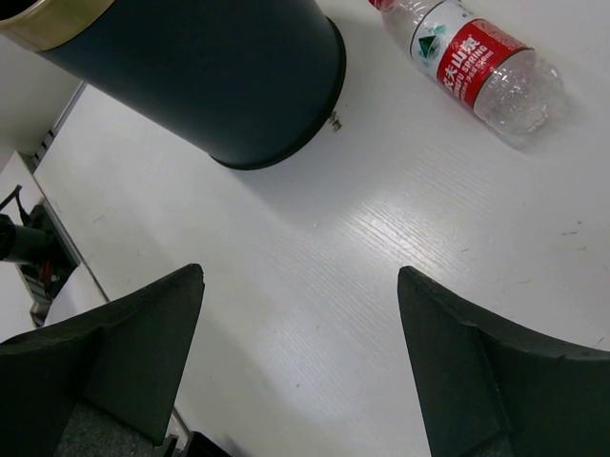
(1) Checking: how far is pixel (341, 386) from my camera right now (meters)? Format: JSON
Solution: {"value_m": 0.355}
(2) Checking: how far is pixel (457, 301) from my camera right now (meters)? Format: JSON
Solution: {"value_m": 0.103}
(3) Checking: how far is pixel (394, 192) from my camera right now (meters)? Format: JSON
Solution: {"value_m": 0.375}
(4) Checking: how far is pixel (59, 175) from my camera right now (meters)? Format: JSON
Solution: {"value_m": 0.691}
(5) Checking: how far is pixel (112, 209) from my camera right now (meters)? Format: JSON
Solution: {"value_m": 0.589}
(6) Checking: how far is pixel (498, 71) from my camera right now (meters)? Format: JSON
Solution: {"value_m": 0.293}
